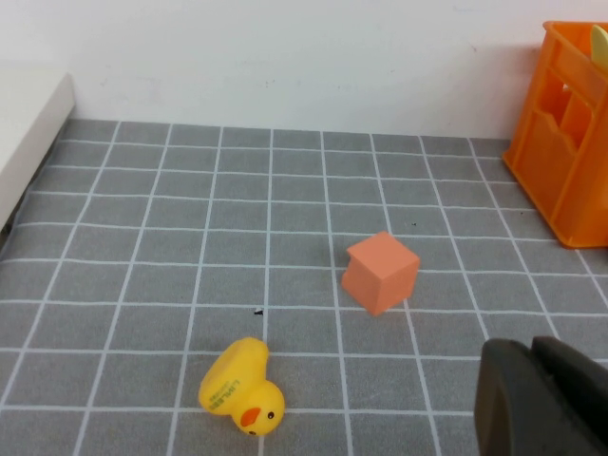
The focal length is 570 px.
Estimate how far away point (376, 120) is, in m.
0.568
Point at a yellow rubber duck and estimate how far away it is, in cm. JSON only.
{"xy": [235, 389], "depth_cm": 30.1}
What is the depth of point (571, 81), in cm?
45.4
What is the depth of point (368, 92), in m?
0.546
